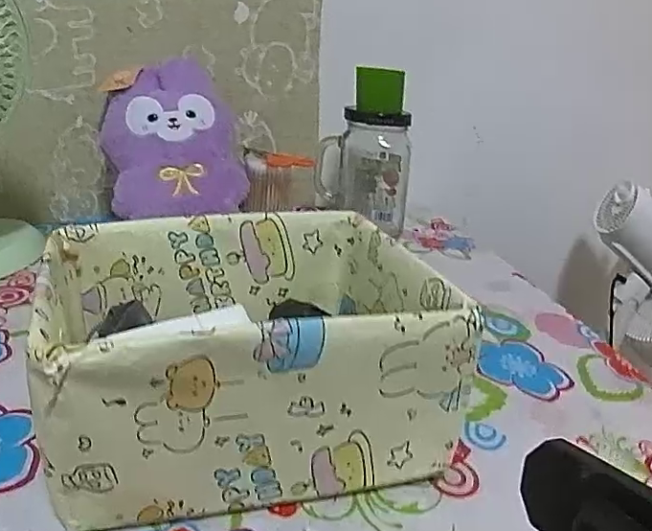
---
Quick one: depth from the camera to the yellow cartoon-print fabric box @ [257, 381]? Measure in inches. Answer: Approximately 8.9 inches
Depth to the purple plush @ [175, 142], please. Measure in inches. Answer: Approximately 22.3 inches
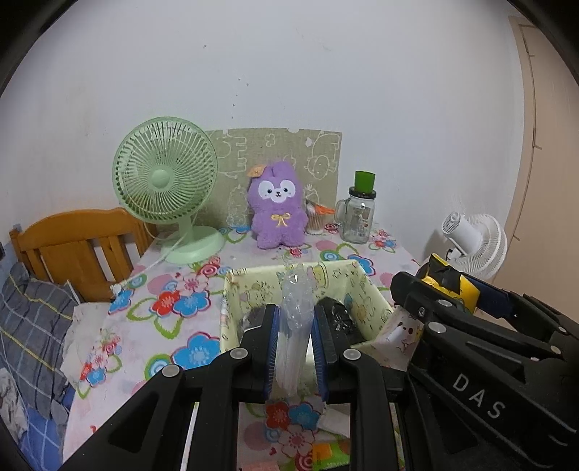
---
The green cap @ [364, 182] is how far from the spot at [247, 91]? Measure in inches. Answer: Approximately 15.0 inches
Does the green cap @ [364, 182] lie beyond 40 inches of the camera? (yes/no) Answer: No
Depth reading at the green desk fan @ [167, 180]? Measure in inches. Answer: Approximately 13.2 inches
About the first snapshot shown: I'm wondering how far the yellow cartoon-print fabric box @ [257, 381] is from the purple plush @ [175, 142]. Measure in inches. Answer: Approximately 15.7 inches
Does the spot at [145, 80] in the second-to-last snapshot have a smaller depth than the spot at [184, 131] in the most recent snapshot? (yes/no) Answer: No
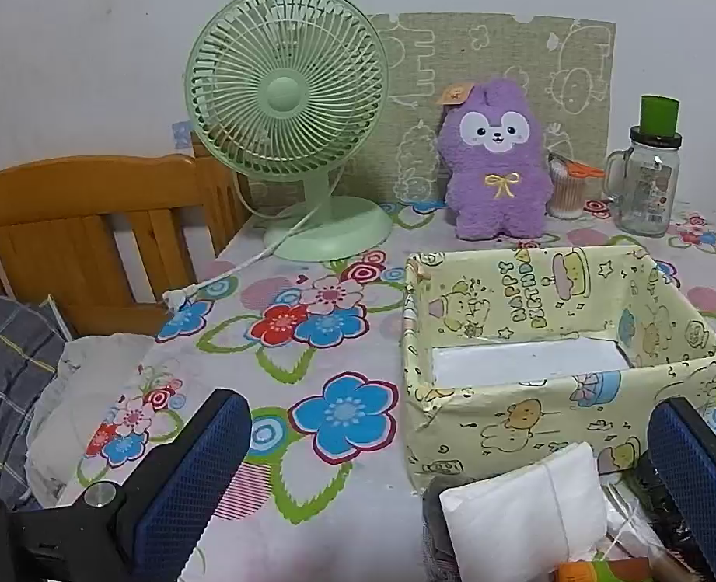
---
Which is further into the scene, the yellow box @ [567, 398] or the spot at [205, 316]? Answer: The spot at [205, 316]
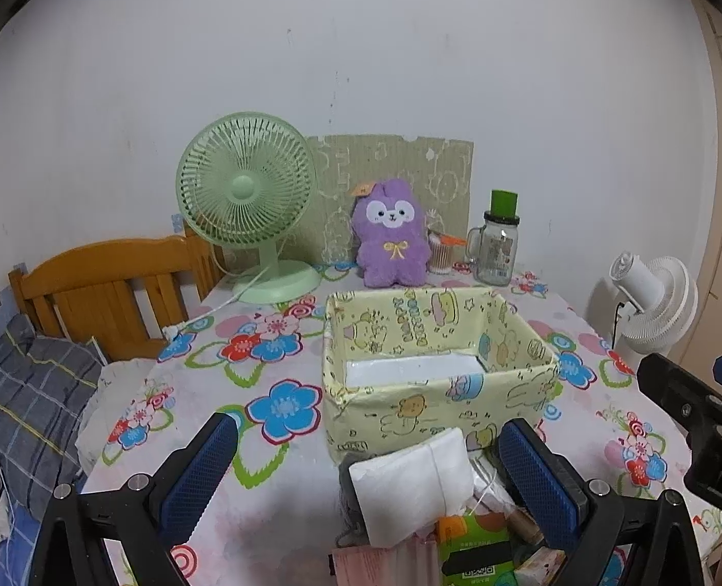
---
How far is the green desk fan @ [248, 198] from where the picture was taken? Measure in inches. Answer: Approximately 16.5 inches
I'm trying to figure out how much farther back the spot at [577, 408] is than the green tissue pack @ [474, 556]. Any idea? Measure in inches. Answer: Approximately 5.6 inches
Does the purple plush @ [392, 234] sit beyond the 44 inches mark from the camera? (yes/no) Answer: No
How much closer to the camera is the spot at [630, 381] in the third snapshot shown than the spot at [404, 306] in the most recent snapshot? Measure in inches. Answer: 4.8 inches
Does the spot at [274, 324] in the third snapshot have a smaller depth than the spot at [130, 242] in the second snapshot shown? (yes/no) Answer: Yes
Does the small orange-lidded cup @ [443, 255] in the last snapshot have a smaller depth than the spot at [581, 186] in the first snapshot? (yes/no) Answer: Yes
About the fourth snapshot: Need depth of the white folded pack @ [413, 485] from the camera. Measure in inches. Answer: Approximately 7.0 inches
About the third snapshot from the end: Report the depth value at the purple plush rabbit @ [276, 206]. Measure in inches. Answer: Approximately 20.3 inches
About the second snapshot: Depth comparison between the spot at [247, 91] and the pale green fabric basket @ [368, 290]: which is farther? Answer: The spot at [247, 91]
